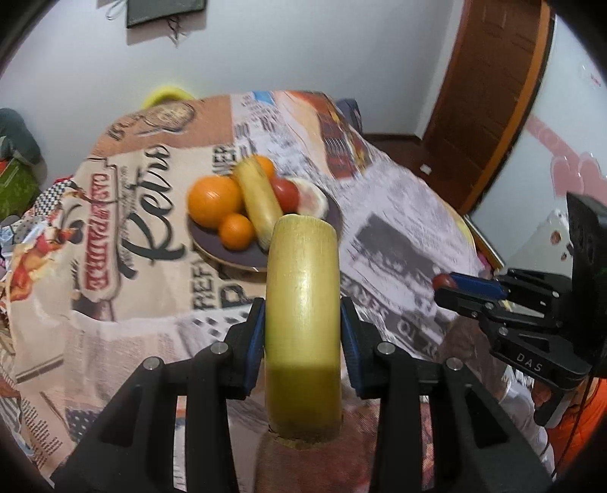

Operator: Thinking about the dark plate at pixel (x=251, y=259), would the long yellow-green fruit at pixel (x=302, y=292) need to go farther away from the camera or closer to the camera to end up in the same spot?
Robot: farther
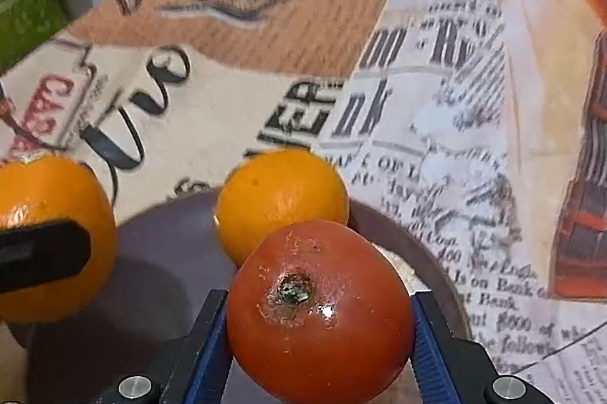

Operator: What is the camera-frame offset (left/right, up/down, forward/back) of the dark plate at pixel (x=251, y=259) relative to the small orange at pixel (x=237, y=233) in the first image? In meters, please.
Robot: right by 0.014 metres, down by 0.026 metres, forward by 0.005 metres
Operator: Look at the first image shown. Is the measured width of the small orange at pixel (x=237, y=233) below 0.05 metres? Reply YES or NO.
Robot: YES
